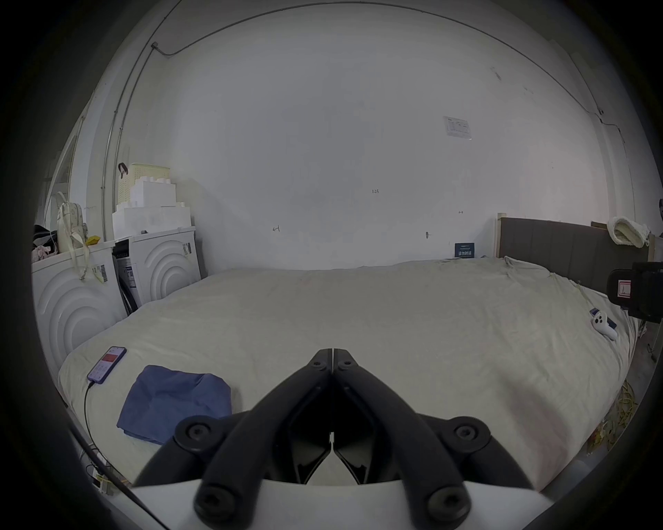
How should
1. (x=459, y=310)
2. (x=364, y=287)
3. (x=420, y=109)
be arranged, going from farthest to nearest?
(x=420, y=109) > (x=364, y=287) > (x=459, y=310)

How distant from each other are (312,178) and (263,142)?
437 millimetres

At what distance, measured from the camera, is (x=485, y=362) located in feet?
0.97

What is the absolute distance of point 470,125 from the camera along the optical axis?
0.96 m

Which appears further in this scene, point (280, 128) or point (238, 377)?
point (280, 128)

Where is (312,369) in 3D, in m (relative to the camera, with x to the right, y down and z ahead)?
(-0.010, 0.051, 0.087)

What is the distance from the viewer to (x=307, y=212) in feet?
3.89

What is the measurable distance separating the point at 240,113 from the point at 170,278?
4.014 feet

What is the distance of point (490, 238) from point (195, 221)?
2234 millimetres

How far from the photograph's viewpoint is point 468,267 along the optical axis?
0.92 meters

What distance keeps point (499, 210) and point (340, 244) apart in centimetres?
125.0

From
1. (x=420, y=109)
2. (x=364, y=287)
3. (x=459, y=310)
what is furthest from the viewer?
(x=420, y=109)

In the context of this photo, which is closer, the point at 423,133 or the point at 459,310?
the point at 459,310

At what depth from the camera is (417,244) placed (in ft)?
3.91

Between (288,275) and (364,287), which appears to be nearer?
(364,287)

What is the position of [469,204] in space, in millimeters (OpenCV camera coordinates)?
(953, -430, 1104)

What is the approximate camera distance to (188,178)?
45.79 inches

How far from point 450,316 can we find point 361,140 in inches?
43.72

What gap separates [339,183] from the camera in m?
1.14

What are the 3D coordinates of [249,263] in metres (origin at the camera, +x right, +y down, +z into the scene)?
(-0.574, -0.016, 1.284)

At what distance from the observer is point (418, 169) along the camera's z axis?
3.559 ft

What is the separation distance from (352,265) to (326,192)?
491 mm

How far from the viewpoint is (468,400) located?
0.740 feet
